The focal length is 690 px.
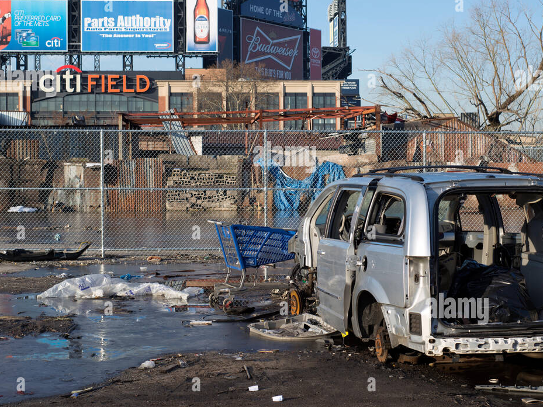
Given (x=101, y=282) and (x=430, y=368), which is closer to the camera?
(x=430, y=368)

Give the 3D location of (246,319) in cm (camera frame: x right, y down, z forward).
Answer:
(-30, 144, 862)

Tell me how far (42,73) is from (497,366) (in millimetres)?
64907

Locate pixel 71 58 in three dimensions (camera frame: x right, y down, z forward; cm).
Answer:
(-1931, -1397, 6677)

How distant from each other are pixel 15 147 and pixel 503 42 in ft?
74.7

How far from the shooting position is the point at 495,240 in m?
7.06

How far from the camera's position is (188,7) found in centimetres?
6461

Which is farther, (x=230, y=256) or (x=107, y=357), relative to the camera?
(x=230, y=256)

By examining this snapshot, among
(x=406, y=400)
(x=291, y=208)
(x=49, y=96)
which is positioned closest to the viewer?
(x=406, y=400)

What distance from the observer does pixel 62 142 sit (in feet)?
139

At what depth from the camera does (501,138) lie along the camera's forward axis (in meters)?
25.9

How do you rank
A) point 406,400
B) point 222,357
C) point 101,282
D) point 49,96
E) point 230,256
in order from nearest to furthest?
1. point 406,400
2. point 222,357
3. point 101,282
4. point 230,256
5. point 49,96

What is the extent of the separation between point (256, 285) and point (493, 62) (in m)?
18.6

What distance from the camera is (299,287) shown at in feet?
26.9

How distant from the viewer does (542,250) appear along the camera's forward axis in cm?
665

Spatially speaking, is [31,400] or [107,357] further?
[107,357]

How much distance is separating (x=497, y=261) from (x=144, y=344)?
376cm

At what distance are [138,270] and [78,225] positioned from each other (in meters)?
9.84

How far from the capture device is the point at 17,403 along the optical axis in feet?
17.8

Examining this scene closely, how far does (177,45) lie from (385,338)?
63.2 m

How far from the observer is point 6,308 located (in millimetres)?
9330

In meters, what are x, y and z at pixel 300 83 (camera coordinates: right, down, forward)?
(2.77, -11.33, 65.17)

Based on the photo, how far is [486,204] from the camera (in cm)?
709
